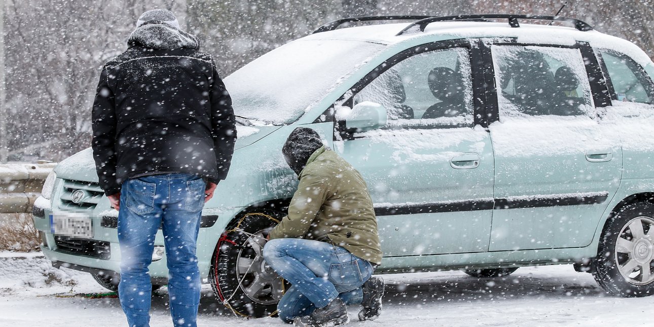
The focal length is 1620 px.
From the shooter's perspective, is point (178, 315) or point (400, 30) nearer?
point (178, 315)

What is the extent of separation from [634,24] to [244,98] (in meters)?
21.5

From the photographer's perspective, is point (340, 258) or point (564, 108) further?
point (564, 108)

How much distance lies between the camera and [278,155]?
30.7 feet

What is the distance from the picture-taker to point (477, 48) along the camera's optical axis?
10602mm

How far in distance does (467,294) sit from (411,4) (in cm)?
2363

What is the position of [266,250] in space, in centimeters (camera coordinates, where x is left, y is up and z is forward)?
(34, -48, 907)

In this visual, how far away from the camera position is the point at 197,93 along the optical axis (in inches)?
301

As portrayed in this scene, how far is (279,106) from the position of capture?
32.8 feet

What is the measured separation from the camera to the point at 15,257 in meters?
12.0

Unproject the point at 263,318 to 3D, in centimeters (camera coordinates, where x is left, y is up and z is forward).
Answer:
(37, -91, 961)

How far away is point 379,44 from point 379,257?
1743 mm

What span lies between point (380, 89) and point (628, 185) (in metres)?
2.03

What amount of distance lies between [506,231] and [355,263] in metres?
1.55

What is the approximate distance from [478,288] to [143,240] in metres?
5.38

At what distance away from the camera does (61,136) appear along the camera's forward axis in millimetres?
29687

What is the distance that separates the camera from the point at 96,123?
7.55m

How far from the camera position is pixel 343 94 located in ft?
32.0

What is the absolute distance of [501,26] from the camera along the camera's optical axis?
441 inches

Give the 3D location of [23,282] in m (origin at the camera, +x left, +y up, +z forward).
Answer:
(2.22, -0.87, 11.87)

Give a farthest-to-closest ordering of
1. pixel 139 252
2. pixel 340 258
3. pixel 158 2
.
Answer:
pixel 158 2, pixel 340 258, pixel 139 252

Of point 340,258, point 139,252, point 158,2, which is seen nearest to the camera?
point 139,252

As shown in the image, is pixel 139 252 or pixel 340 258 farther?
pixel 340 258
